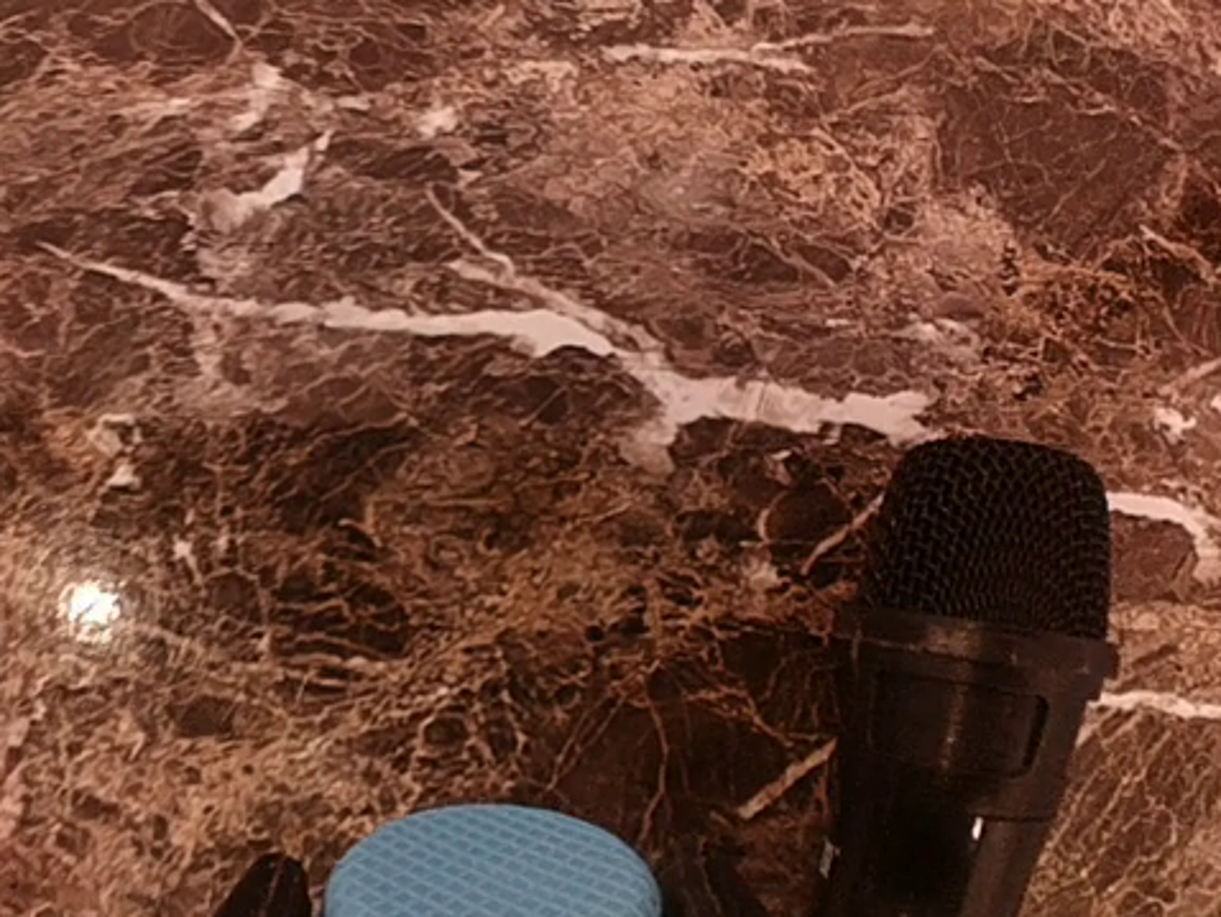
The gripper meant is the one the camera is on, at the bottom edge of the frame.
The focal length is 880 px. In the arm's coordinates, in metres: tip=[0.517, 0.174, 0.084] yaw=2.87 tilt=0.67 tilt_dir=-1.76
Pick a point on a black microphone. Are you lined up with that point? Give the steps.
Black microphone: at (977, 621)
Spot straight below the gripper: (487, 896)
Gap right in the picture ≈ 0.071 m
Gap up in the picture ≈ 0.030 m
Picture right, in the arm's axes = (cos(yaw), sin(yaw)) = (cos(2.87), sin(2.87)) = (-0.963, 0.268)
Picture up, in the arm's axes = (-sin(yaw), cos(yaw)) = (-0.268, -0.963)
Move = gap right × picture right + gap up × picture up = 0.071 × (-0.963, 0.268) + 0.030 × (-0.268, -0.963) = (-0.076, -0.010) m
Goal = tip + move = (0.517, 0.174) + (-0.076, -0.010) = (0.441, 0.164) m
Length of the move = √((-0.076)² + (-0.010)²) = 0.077 m
Lined up (within 0.02 m)? 0.077 ≥ 0.02, so no
